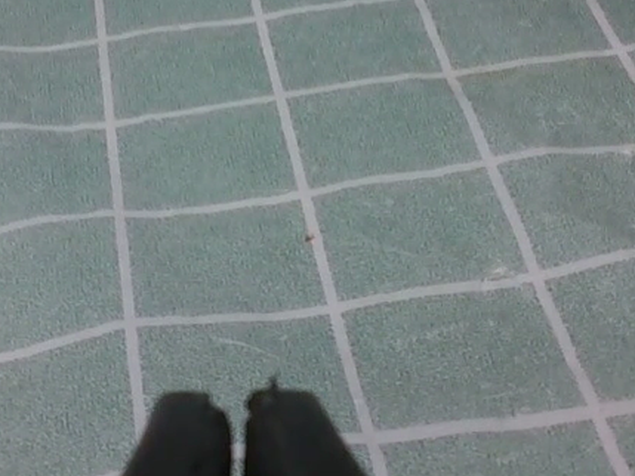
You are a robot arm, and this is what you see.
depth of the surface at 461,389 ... 29.1 cm.
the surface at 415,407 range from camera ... 28.8 cm.
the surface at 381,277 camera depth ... 31.4 cm.
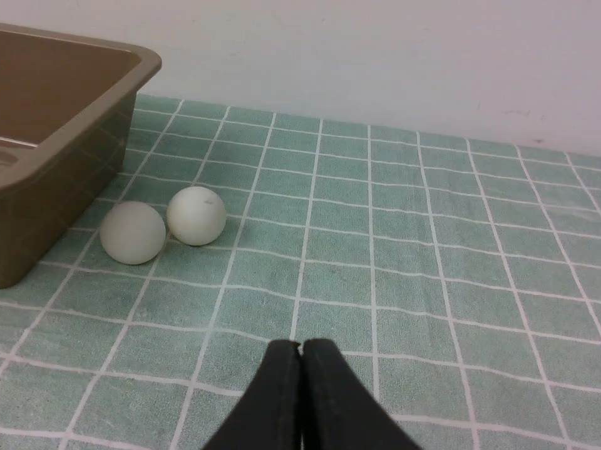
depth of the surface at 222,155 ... 50.8 cm.
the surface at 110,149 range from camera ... 41.5 cm.
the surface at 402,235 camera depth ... 43.4 cm.
